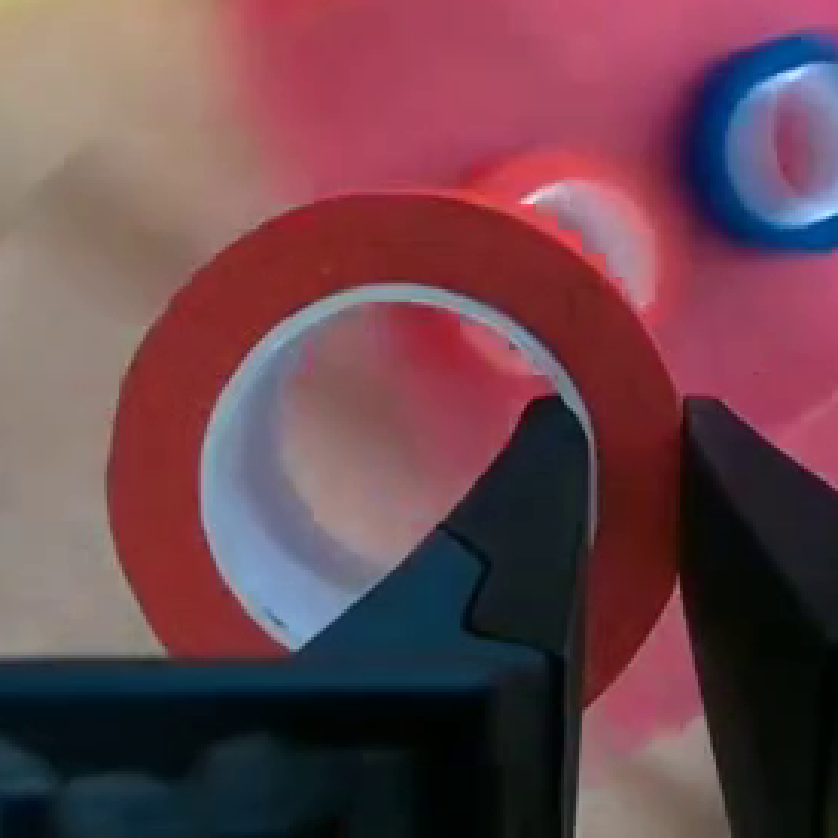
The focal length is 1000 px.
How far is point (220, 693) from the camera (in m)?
0.04
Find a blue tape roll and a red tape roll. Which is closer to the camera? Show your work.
Blue tape roll: pixel (806, 77), depth ≈ 26.9 cm
Red tape roll: pixel (242, 583), depth ≈ 11.3 cm
Depths: 11.3 < 26.9
Answer: red tape roll
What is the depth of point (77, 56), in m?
0.23
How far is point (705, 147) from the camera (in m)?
0.27
